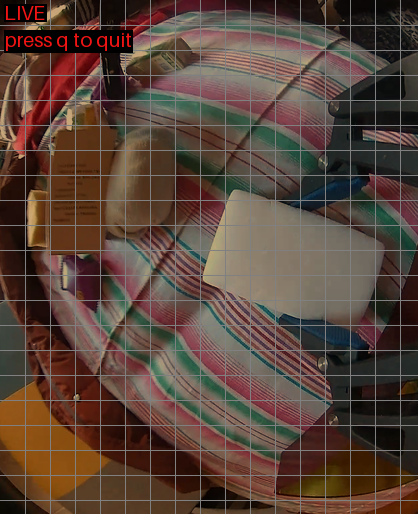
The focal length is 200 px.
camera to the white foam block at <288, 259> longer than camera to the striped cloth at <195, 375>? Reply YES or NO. NO
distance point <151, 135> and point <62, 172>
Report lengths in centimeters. around 7.1 centimeters
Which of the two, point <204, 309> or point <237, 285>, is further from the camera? point <204, 309>
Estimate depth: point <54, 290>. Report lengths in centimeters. around 24.7 centimeters
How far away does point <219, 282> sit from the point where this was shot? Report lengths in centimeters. around 11.6 centimeters
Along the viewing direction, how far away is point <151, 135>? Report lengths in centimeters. around 11.8 centimeters
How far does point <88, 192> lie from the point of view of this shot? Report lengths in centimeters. around 12.6 centimeters
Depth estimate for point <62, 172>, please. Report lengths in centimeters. around 11.2 centimeters
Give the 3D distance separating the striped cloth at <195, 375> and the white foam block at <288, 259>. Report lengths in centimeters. around 12.8 centimeters
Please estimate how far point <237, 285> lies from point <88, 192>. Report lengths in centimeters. around 12.3 centimeters
